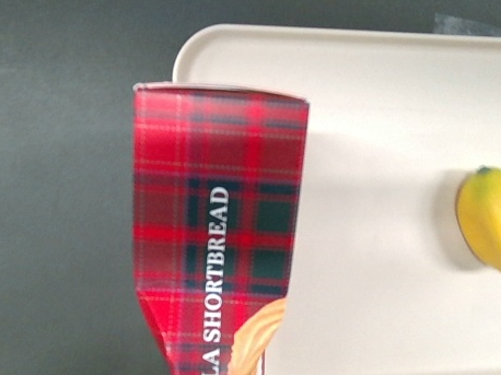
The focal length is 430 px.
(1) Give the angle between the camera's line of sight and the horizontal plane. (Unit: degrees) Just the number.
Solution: 80
